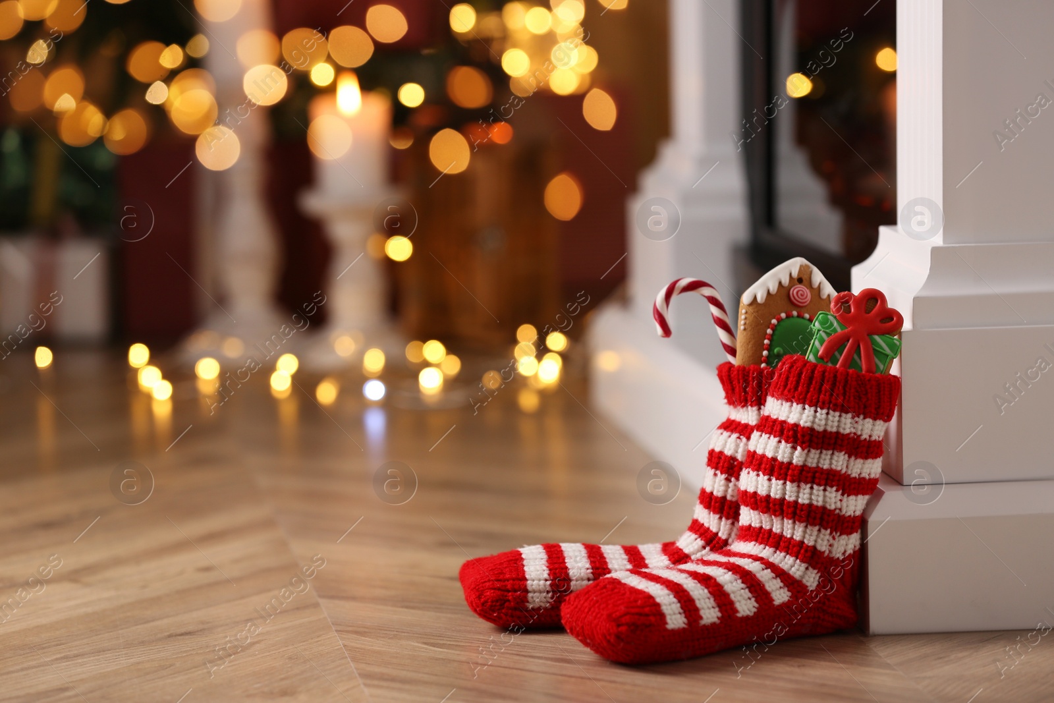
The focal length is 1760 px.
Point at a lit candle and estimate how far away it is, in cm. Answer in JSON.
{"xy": [350, 137], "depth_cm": 217.5}
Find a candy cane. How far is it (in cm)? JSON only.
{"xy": [715, 311], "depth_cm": 130.0}
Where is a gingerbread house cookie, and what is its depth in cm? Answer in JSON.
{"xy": [780, 313], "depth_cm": 124.4}
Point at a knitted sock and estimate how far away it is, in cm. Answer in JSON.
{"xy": [771, 534], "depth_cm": 117.2}
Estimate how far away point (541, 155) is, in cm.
233.1
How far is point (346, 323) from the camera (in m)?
2.231
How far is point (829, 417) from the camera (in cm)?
115.0
